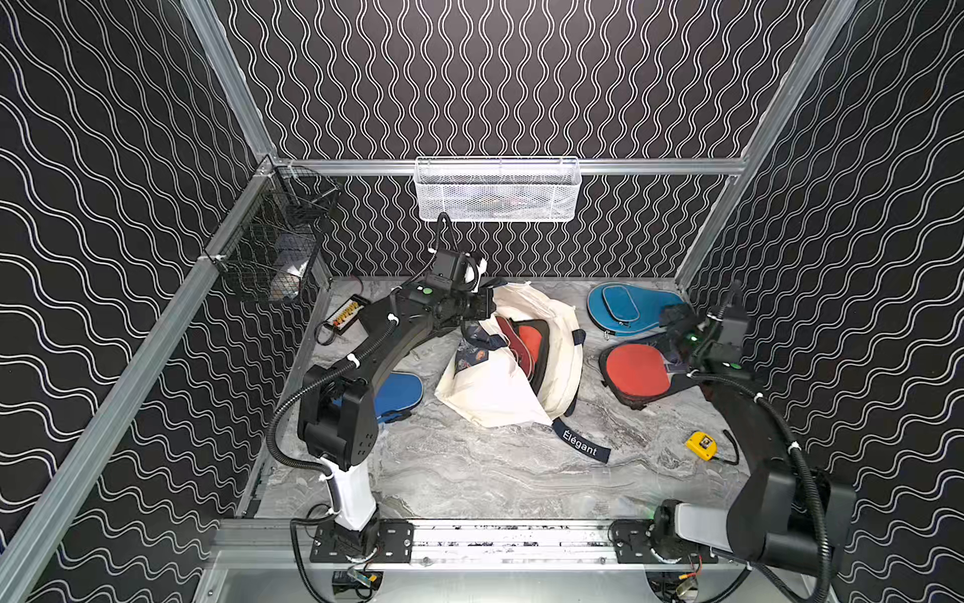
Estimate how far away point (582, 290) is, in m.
1.21
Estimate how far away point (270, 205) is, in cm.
98.4
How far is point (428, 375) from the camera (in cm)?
100.8
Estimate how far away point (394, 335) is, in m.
0.56
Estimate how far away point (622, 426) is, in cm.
91.8
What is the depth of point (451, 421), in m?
0.93
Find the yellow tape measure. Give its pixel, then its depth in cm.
(703, 444), 86.6 cm
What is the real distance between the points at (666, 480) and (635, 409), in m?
0.17
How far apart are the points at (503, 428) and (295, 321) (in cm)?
67.4
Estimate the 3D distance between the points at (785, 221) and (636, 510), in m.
0.72
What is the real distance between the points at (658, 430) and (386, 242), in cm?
92.3
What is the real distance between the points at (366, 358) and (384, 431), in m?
0.46
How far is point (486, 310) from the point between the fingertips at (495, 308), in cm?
11.2
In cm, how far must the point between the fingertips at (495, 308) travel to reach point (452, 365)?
19.3
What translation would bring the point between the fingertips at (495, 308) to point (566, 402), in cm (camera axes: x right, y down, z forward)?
15.9, 21.2, -3.5
